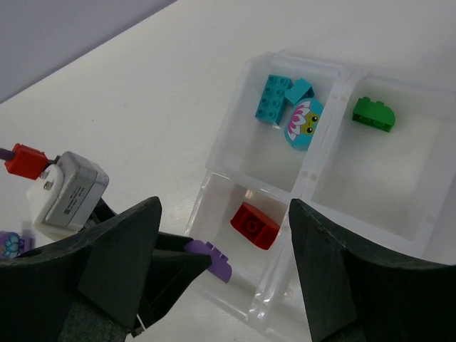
[request] On the image's horizontal axis, does the green brick @ [374, 114] fall left or right of the red brick @ [254, 225]?
[reply] right
[request] Considering only the image's vertical axis, to reach the red brick @ [254, 225], which way does the green brick @ [374, 114] need to move?
[reply] down
[request] which direction does the purple brick @ [221, 268] need to be dragged to reach the green brick @ [374, 114], right or left?
[reply] right
